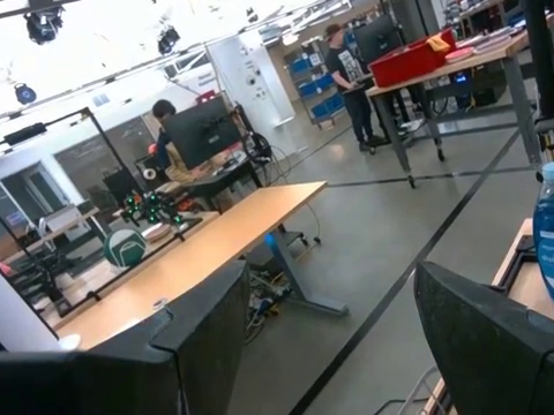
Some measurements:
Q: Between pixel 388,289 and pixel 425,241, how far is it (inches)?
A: Best guess: 20.6 inches.
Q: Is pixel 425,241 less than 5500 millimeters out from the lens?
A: Yes
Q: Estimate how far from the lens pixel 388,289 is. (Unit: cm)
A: It's roughly 233.4 centimeters from the lens.
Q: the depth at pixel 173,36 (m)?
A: It's about 4.894 meters away.
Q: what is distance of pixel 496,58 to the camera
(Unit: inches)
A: 84.6 inches, roughly.
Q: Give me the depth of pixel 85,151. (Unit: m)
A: About 3.979 meters.
